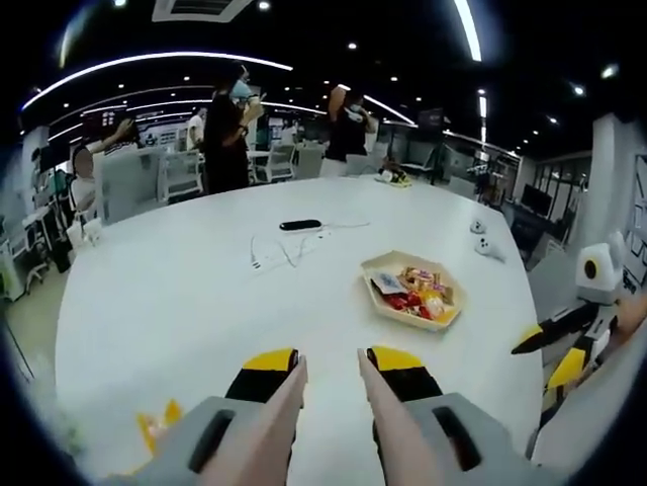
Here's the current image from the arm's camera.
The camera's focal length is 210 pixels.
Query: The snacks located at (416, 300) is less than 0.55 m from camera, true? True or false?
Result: true
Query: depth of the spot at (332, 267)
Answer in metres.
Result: 0.434 m
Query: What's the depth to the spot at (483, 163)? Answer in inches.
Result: 152.8 in
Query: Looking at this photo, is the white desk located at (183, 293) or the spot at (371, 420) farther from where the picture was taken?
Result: the white desk located at (183, 293)
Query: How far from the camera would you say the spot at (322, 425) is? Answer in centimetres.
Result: 16.6 cm
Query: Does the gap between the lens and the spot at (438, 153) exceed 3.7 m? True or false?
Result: false
